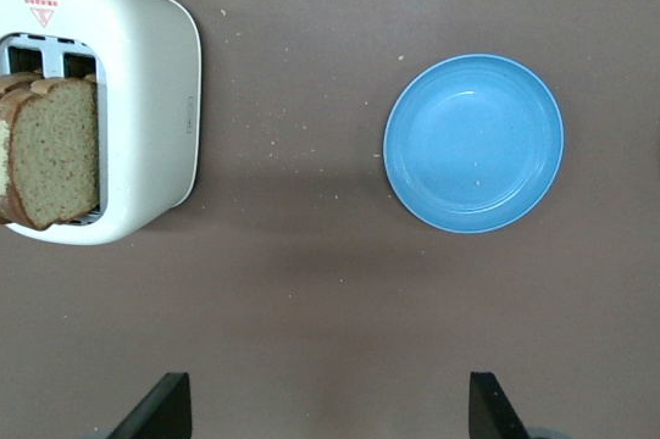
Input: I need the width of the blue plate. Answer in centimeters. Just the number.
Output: 19.9
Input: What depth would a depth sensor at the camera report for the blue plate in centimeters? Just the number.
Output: 53.8
